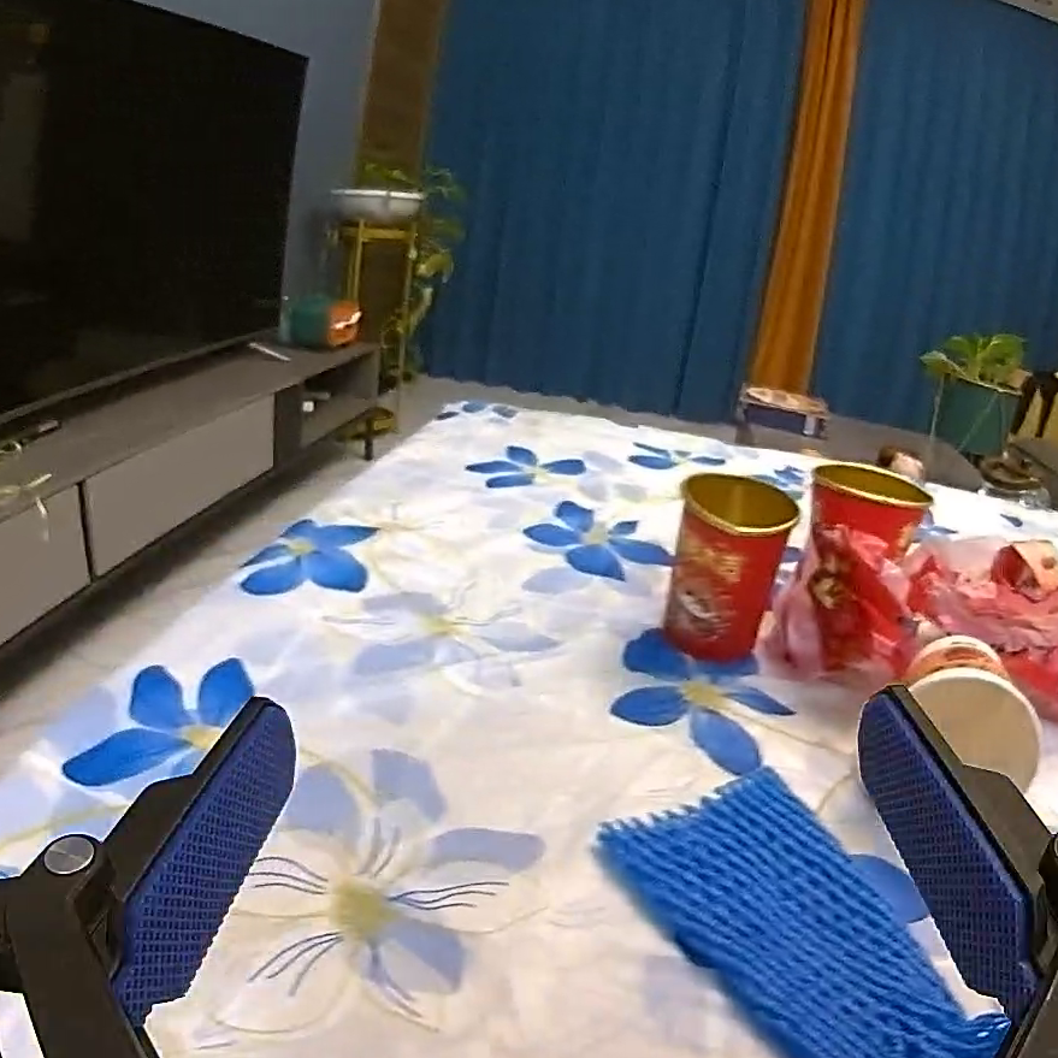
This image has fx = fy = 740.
the red paper cup located at [709, 626] width, estimated:
0.051 meters
further back: the potted plant located at [970, 370] or the red paper cup located at [709, 626]:
The potted plant
the TV located at [54, 179] range from camera:
1.037 meters
